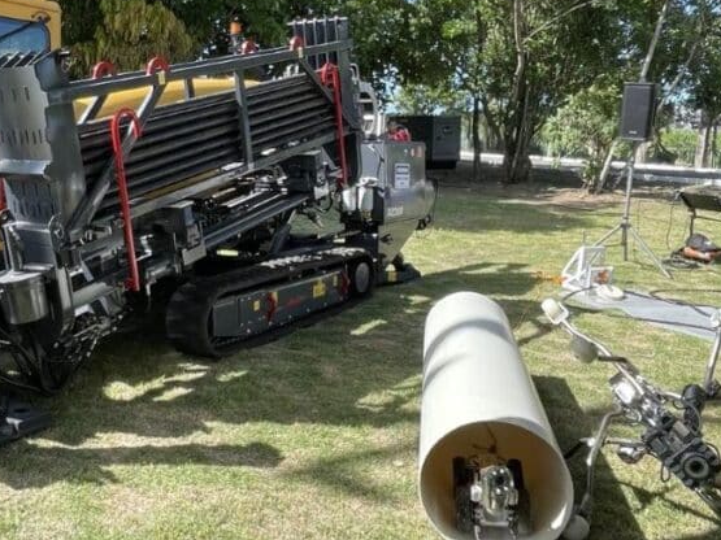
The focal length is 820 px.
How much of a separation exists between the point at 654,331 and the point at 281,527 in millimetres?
4286

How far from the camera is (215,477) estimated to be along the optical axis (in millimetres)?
3661

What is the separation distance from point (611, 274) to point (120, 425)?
5644mm

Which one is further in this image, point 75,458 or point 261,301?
point 261,301

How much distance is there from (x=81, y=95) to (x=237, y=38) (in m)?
2.09

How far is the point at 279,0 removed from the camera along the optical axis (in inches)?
497

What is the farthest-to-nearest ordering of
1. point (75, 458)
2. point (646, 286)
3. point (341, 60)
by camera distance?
point (646, 286), point (341, 60), point (75, 458)

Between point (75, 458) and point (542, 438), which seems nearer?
point (542, 438)

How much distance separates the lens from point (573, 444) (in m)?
4.22

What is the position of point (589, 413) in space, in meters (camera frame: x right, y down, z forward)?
(1.24, 0.78, 4.74)

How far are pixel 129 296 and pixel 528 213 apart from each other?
10899mm

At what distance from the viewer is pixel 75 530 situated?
3.13m

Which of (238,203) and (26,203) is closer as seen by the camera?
(26,203)

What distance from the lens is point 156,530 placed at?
317cm

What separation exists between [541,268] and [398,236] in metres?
2.66

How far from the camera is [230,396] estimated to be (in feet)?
15.4

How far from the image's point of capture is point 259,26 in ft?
40.9

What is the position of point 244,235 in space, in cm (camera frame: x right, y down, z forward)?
(-91, -27, 632)

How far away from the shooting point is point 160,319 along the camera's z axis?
6166 mm

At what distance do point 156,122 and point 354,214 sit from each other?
264cm

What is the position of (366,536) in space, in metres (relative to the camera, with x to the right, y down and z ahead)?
(0.02, 1.04, 3.27)

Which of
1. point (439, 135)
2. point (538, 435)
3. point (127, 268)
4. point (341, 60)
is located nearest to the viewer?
point (538, 435)

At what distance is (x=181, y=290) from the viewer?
519 cm
